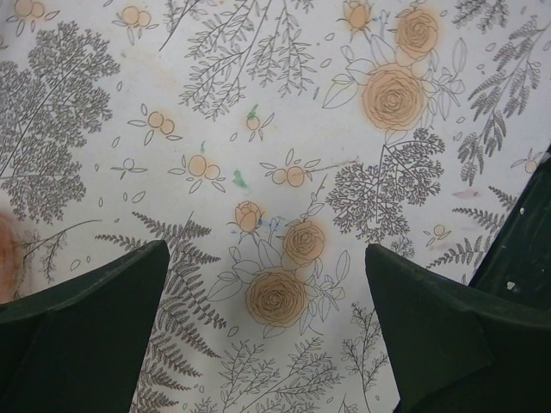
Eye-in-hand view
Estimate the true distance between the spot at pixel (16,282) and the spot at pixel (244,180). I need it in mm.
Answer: 157 mm
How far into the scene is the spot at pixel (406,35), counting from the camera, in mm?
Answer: 205 mm
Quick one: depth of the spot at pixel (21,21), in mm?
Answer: 192 mm
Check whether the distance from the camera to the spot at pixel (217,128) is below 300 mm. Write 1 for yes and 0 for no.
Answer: 1
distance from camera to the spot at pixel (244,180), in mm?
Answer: 210 mm
